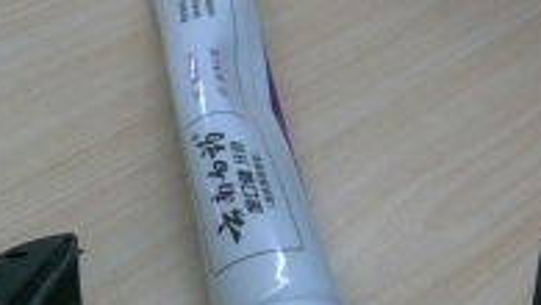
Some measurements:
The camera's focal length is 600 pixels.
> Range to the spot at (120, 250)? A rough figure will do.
The camera is separated from the spot at (120, 250) by 16 cm.
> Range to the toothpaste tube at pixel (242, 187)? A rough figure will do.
The camera is separated from the toothpaste tube at pixel (242, 187) by 14 cm.
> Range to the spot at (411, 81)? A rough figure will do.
The camera is separated from the spot at (411, 81) by 22 cm.
